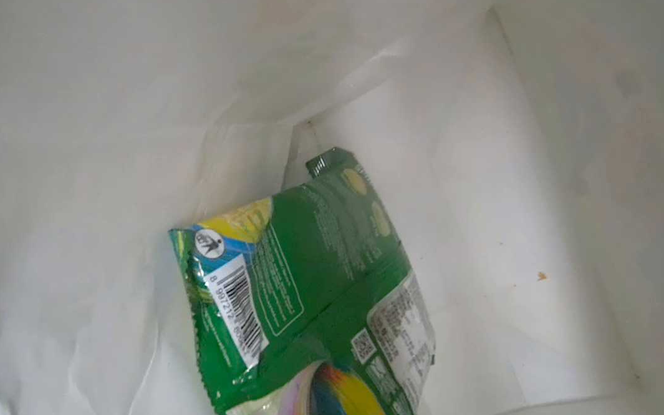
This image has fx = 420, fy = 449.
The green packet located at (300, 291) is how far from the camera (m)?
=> 0.159
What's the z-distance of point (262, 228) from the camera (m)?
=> 0.152
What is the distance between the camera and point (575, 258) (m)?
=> 0.233
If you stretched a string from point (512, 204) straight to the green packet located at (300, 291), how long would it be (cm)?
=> 13.8
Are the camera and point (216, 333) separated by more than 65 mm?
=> Yes.
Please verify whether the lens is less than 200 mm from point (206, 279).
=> Yes.
